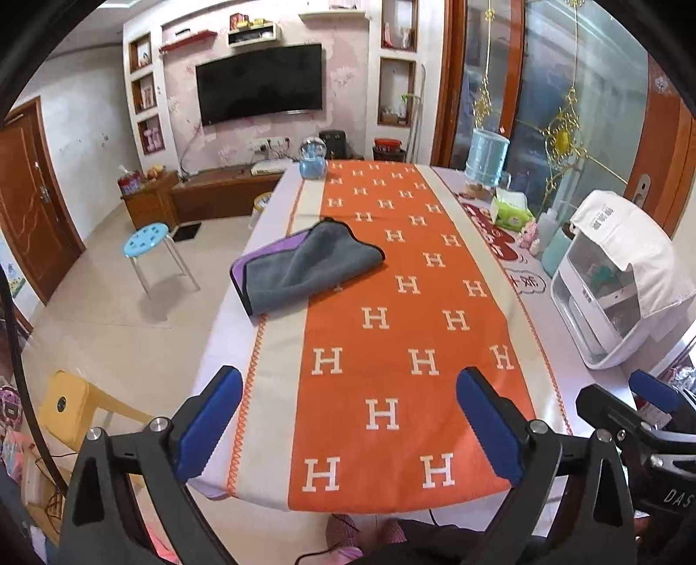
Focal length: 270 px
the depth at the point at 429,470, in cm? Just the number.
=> 28.2
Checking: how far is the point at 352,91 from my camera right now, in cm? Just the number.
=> 177.2
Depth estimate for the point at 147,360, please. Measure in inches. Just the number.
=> 46.2
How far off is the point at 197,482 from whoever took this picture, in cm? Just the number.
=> 25.5
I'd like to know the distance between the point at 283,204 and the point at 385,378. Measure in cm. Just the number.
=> 60.5
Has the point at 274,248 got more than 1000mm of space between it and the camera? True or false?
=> false
